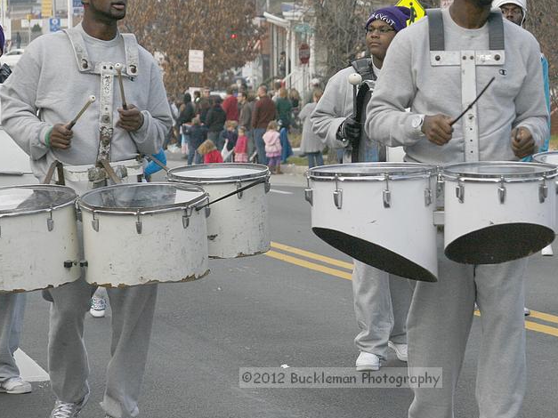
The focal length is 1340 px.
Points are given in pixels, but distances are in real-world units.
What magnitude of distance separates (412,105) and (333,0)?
25688mm

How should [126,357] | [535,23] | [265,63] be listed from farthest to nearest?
[265,63] → [535,23] → [126,357]

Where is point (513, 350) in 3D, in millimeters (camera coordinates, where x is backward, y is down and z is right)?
(-5479, 584, 965)

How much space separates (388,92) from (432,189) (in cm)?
63

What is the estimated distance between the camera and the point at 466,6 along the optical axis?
5.65m

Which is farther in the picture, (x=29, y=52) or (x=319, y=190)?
(x=29, y=52)

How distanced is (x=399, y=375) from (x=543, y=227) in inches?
117

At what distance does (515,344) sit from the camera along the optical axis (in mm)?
5490

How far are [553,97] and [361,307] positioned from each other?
2039 cm

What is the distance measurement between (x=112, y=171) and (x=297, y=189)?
18495 mm

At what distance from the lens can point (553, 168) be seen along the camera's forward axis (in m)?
5.24

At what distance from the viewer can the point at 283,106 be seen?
109 feet

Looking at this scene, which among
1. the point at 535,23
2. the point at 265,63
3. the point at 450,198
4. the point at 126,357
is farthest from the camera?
the point at 265,63

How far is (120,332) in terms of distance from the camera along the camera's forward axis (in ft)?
20.5

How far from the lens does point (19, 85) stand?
6.35 m

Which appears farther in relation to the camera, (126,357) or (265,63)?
(265,63)

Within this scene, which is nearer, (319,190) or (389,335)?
(319,190)

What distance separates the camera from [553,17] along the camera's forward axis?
24.8m

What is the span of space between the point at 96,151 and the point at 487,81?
189 centimetres

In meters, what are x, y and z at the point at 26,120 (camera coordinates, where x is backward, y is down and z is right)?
(-6.26, -0.41, -1.17)

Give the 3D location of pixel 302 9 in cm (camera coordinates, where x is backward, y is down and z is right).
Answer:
(-3684, -551, 64)

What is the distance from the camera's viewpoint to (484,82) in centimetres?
560

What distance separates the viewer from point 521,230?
5.13 meters
